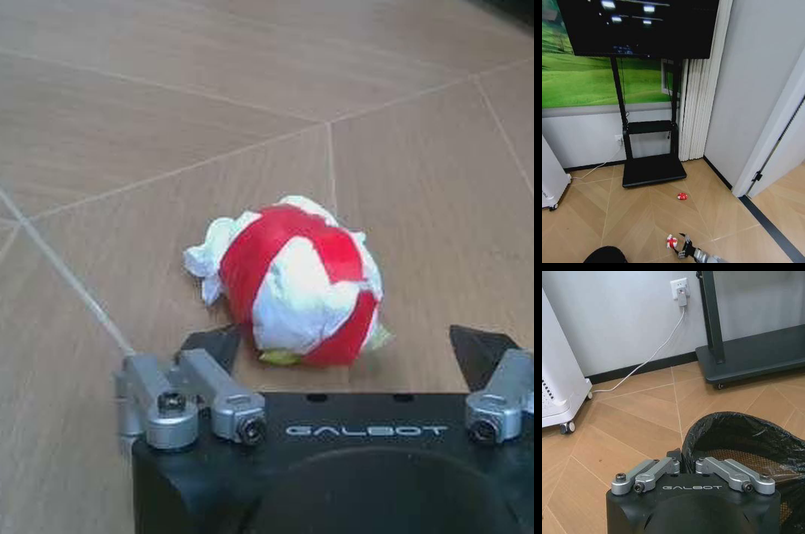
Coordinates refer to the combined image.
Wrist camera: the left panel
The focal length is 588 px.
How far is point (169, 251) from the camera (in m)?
0.26
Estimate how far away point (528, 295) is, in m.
0.30
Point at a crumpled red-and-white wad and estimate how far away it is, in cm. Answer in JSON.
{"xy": [297, 282], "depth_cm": 21.1}
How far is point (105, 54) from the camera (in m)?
0.38
